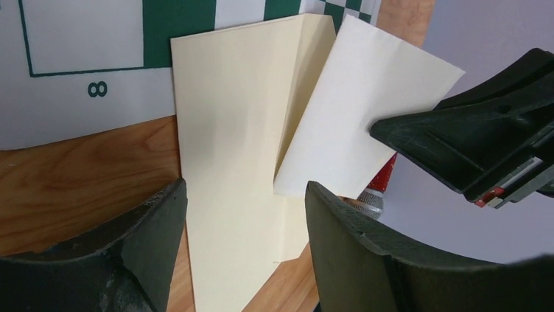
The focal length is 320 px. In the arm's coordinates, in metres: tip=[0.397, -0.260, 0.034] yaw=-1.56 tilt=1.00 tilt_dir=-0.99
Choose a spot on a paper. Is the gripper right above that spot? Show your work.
Paper: pixel (247, 68)
Going straight down, the gripper lands at: (204, 170)
Offset right in the picture ≈ 0.031 m
Offset up in the picture ≈ 0.048 m
Picture right, in the arm's axes = (cos(yaw), sin(yaw)) = (cos(-1.56), sin(-1.56)) = (0.011, -1.000)
Picture up, in the arm's axes = (-sin(yaw), cos(yaw)) = (1.000, 0.011)
Move = offset right × picture right + offset up × picture up = 0.031 × (0.011, -1.000) + 0.048 × (1.000, 0.011) = (0.048, -0.030) m
New position = tip + move = (0.397, -0.260) + (0.048, -0.030) = (0.445, -0.290) m
Distance to move = √(0.048² + (-0.030)²) = 0.057 m
Lined up (within 0.02 m)? 0.057 ≥ 0.02, so no
